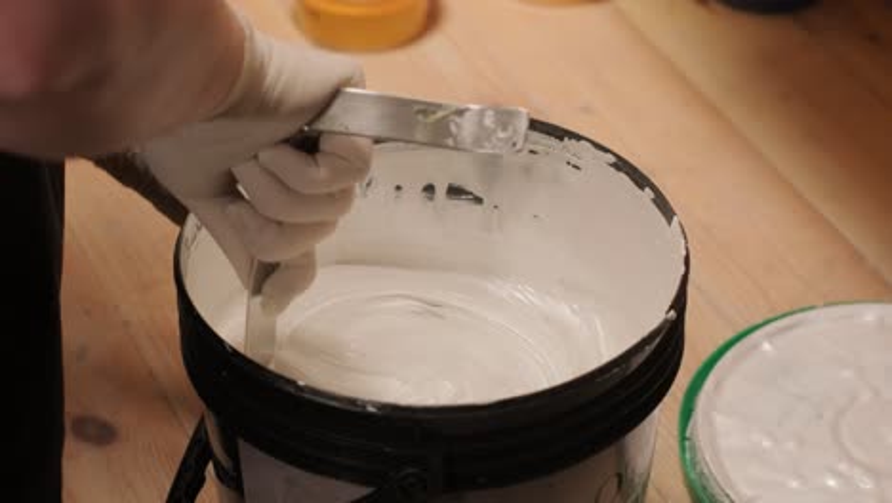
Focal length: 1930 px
Do you know how wide the black bucket rim at (456, 410) is?

24.2 centimetres

Would you mind estimating how wide the white latex glove is?

12.0 centimetres

10 centimetres: is the black plastic rim at (437, 429) wider than that?

Yep

How far back from the lens is the black bucket rim at (456, 410)?

95.8 centimetres

